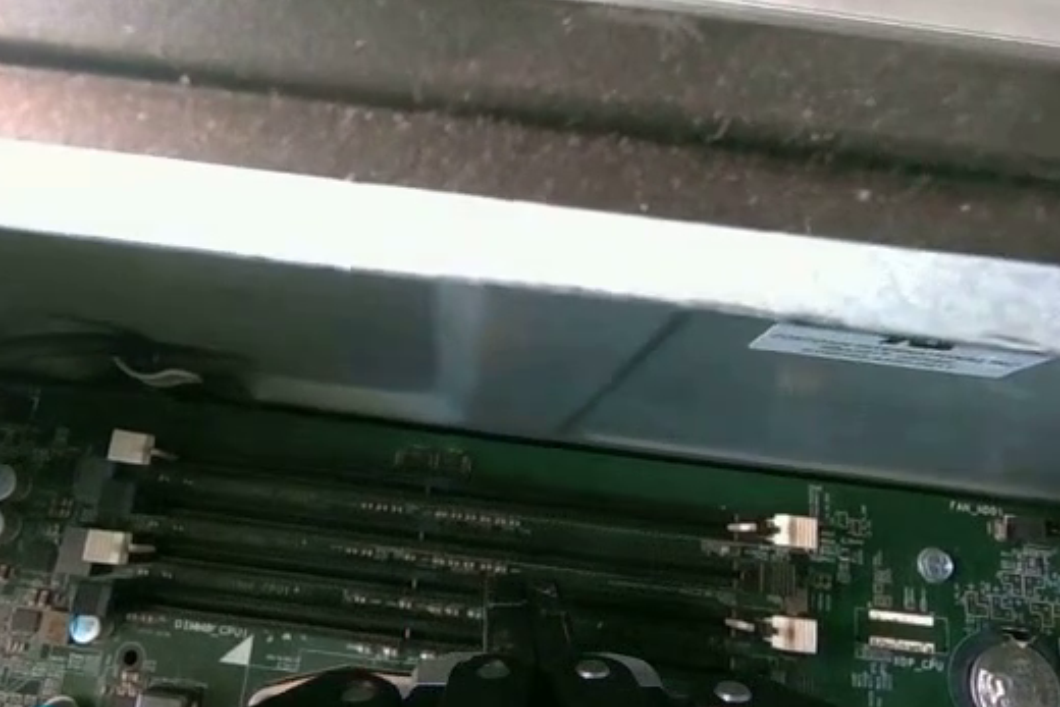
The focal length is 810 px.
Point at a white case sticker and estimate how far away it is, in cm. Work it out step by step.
Location: (787, 341)
Endpoints: (762, 335), (1027, 367)
Size in pixels = sqrt((1027 - 762)^2 + (367 - 335)^2) = 267 px
True size ≈ 3.1 cm
Distance = focal length * true size / size in pixels = 810 * 3.1 / 267 = 9.4 cm
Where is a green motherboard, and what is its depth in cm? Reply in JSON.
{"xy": [135, 559], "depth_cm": 17.2}
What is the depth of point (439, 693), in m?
0.10
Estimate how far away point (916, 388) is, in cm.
10.7
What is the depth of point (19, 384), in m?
0.19
